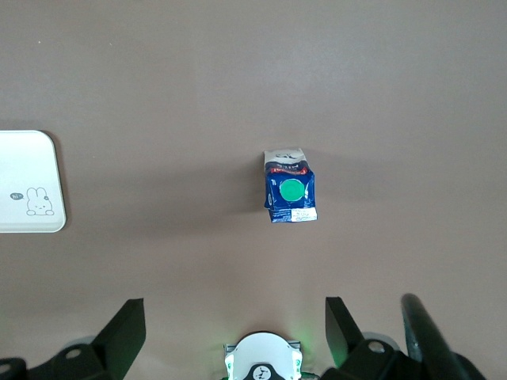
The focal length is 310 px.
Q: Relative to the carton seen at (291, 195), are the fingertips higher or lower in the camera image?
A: lower
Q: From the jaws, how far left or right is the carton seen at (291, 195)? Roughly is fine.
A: right 6 centimeters
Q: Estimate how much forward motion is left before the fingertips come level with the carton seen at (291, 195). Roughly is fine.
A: approximately 27 centimeters
